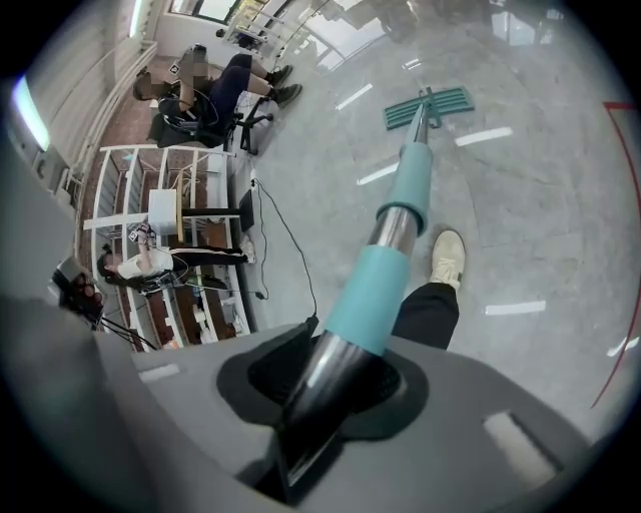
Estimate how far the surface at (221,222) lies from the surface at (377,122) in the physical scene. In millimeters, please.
1842 mm or so.
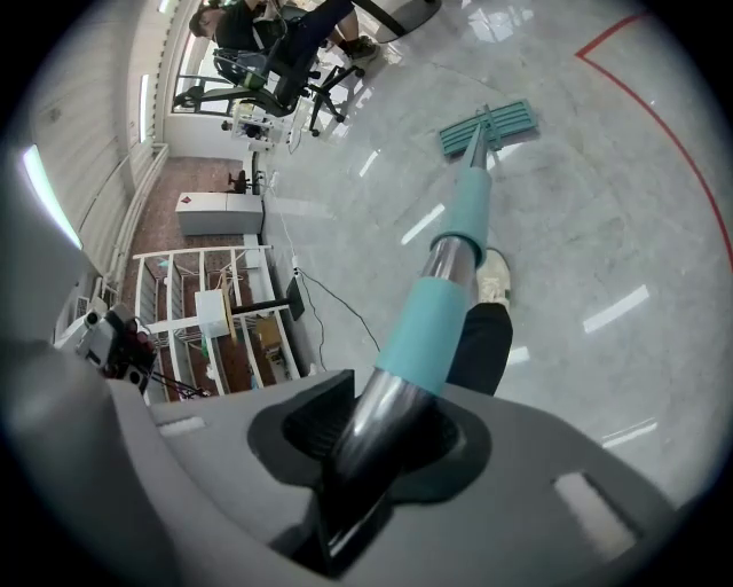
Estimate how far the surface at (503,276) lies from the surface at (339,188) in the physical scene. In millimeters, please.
995 mm or so.
